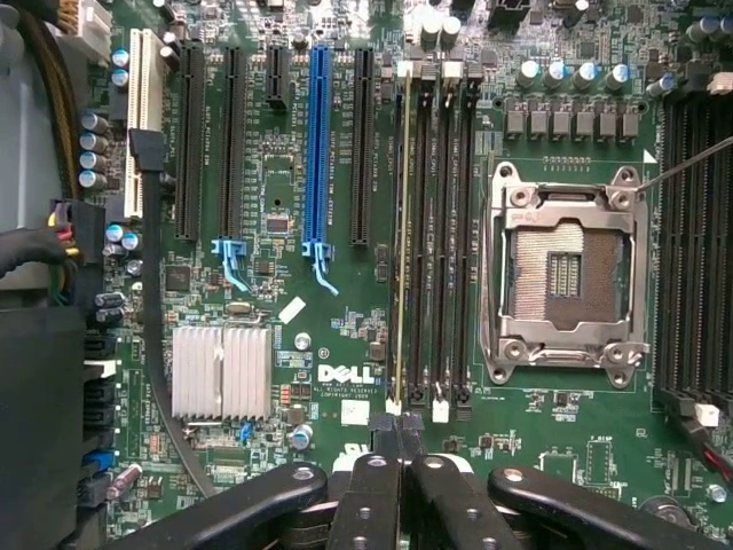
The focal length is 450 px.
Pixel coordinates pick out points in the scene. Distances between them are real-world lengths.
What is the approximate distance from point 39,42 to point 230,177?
0.10 m

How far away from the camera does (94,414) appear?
0.21 meters

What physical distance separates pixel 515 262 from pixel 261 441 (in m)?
0.15

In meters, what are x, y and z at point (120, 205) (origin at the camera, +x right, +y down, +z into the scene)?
(-0.116, -0.036, 0.213)

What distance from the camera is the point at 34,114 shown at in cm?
19.7

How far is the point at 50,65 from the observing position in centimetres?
19.5

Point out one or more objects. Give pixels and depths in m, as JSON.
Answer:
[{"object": "processor socket", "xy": [567, 281], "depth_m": 0.208}, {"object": "ram", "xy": [401, 229], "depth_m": 0.205}, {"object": "silver heatsink", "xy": [223, 371], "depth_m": 0.205}]

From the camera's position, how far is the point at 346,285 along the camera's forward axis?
0.700 feet

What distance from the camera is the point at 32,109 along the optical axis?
0.641 feet

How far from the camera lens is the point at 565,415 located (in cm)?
21.0

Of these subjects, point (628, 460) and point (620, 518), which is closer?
point (620, 518)

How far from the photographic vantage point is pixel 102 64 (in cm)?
21.5

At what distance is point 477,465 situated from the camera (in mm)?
211

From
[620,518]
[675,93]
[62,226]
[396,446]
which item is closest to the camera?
[620,518]

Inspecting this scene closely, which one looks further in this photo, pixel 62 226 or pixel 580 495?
pixel 62 226

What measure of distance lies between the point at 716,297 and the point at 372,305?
15.7 cm

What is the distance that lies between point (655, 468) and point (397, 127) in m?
0.20

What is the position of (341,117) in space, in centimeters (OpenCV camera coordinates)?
(-1.1, -7.7, 21.3)
